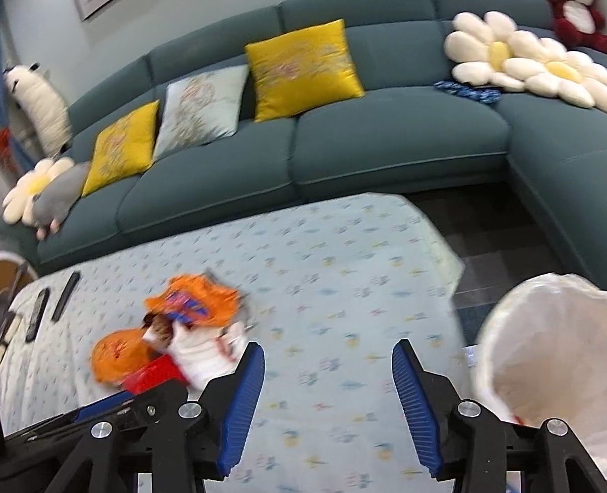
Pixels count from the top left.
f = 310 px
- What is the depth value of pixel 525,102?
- 825 mm
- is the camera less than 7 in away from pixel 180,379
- No
